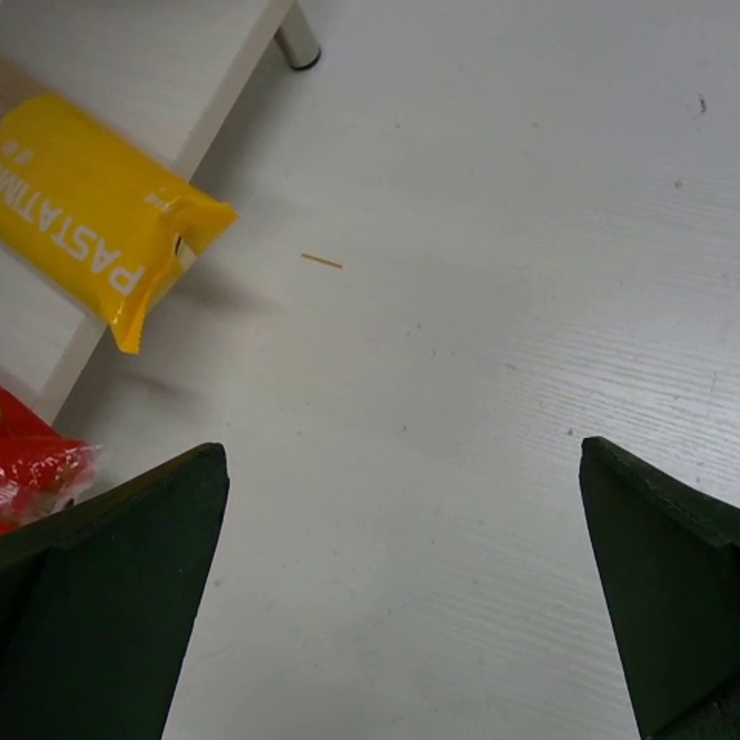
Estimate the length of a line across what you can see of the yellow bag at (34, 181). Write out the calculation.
Real size: about 7.9 cm
Endpoints: (0, 234), (82, 111)
Apparent size = sqrt((82 - 0)^2 + (234 - 111)^2) = 148 px
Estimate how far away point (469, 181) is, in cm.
36.8
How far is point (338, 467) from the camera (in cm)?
33.4
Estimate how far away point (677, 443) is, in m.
0.302
